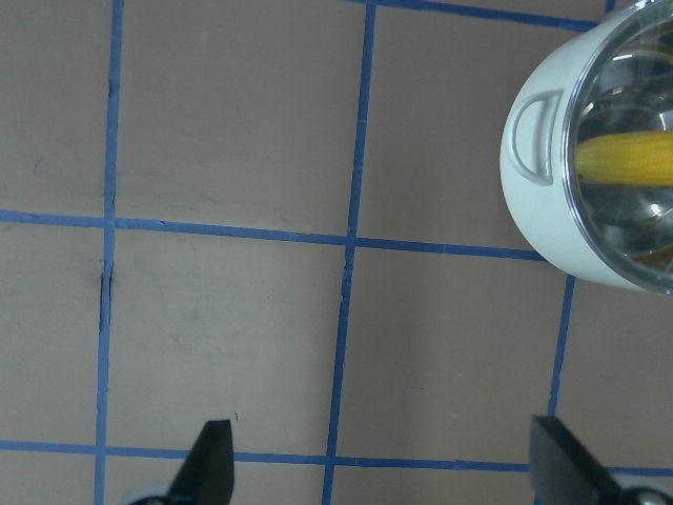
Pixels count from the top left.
Exercise: find the lateral displacement from the fingertips to the corn. 238 millimeters right
Depth reading at the pot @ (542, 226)? 431 millimeters
which direction should the robot hand go, and how much, to face the pot straight on 167 millimeters right, 53 millimeters up
